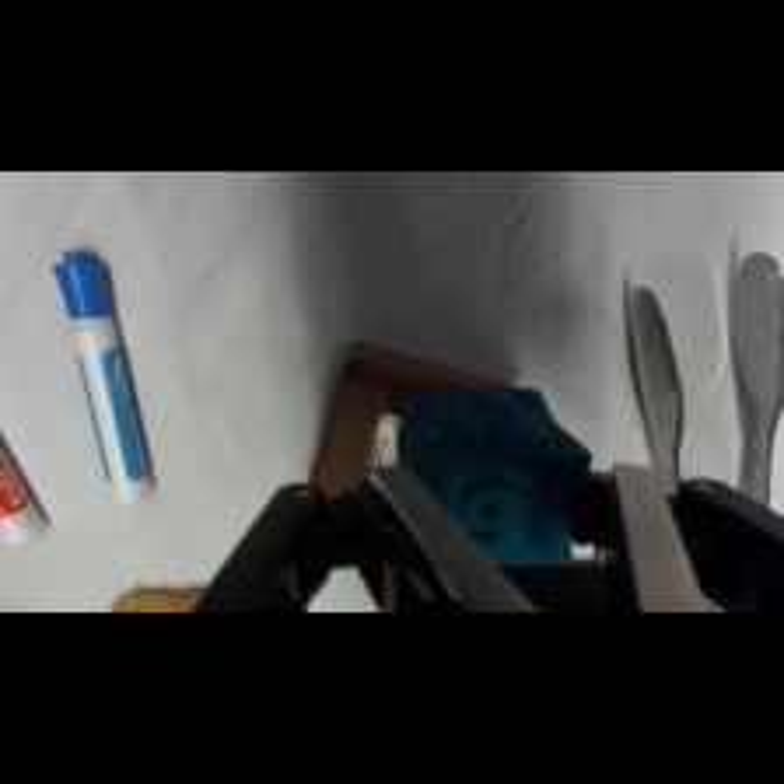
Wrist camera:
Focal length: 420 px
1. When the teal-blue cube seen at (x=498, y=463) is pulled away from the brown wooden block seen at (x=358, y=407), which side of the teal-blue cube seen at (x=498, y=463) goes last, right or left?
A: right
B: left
B
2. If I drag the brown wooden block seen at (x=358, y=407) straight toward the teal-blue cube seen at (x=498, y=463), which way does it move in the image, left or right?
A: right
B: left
A
